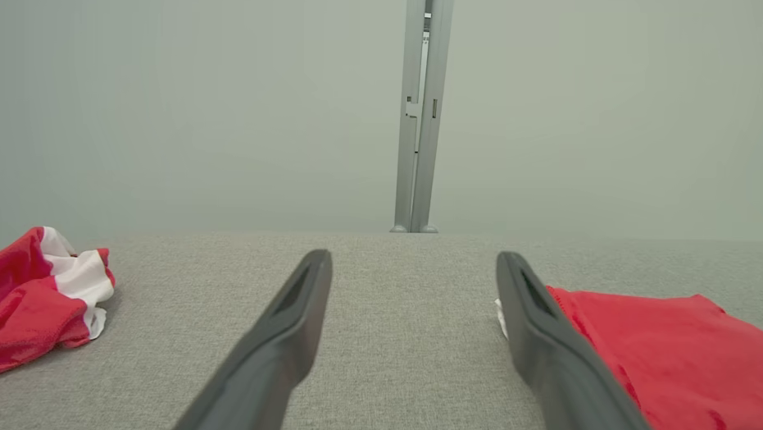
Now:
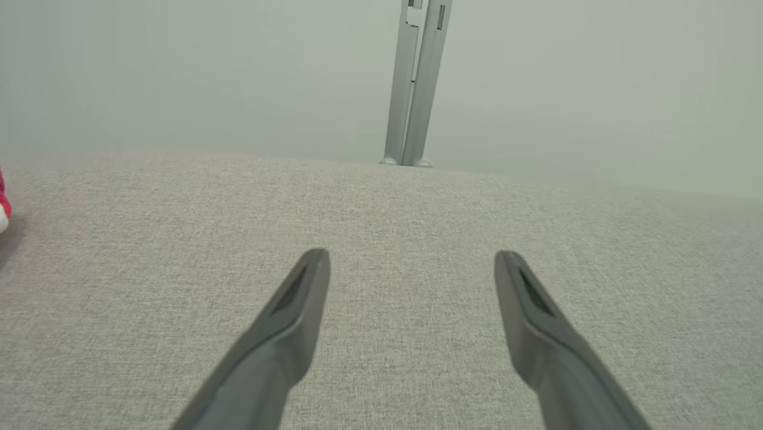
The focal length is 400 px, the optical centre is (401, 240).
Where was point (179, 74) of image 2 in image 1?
[221, 168]
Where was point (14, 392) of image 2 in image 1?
[130, 403]
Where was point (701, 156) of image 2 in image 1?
[686, 204]
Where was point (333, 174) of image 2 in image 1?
[348, 243]
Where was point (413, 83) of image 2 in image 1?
[415, 162]
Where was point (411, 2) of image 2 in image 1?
[409, 99]
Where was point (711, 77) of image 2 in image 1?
[681, 135]
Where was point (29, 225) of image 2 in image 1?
[123, 293]
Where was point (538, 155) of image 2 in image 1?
[533, 214]
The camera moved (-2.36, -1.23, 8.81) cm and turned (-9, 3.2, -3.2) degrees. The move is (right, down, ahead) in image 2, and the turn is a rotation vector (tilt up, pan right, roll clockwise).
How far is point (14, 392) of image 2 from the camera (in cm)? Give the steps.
In image 1: (130, 403)
Lens distortion: too large to triangulate
Estimated depth ≈ 16.7 cm
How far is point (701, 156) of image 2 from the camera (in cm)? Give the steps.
In image 1: (686, 204)
Lens distortion: small
Corrected for the turn = (686, 204) rotated by (9, -3.2, 3.2) degrees = (663, 157)
Parallax in x = 663 − 701 = -38 px
Pixels from centre = 663 − 401 = 262 px
Depth = (focal length × move right − pixels from centre × move ahead) ÷ parallax = (400 × (-2.36) − 262 × 8.81) ÷ (-38) = (-944 − 2308.22) ÷ (-38) = -3252.22 ÷ (-38) = 85.6 cm
